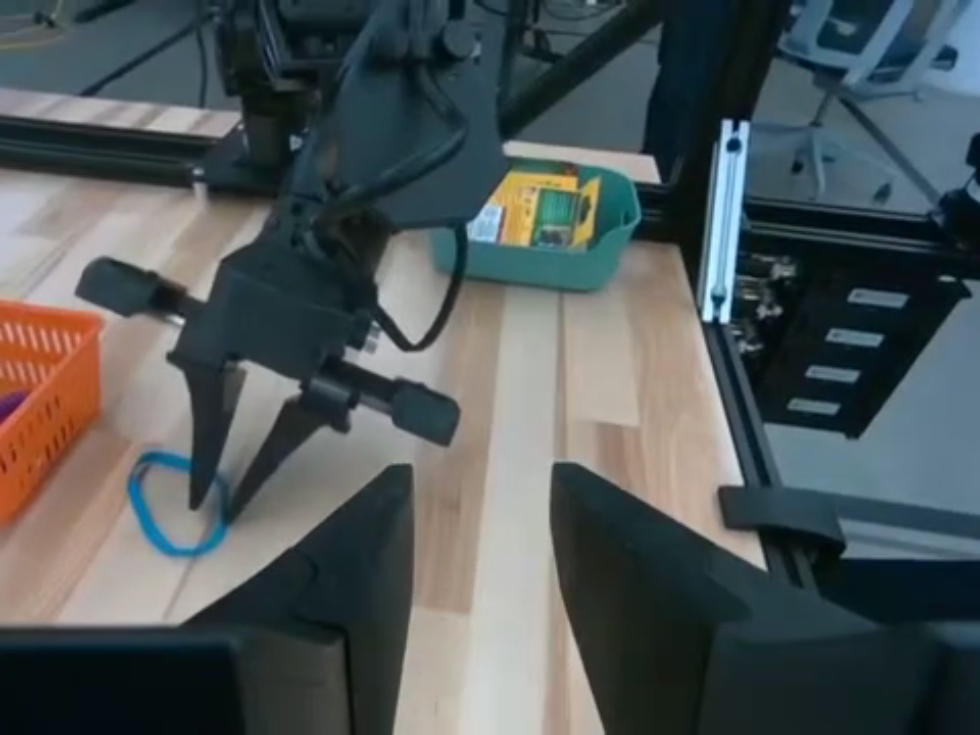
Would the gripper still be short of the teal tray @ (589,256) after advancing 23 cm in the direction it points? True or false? True
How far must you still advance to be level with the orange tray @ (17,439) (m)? 0.177
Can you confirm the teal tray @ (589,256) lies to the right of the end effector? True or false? True
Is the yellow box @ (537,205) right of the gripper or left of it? right
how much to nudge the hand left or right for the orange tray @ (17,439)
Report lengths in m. 0.201 left
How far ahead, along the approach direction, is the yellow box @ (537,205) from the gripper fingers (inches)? 16.7
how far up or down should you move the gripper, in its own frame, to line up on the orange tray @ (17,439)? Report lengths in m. 0.077 down
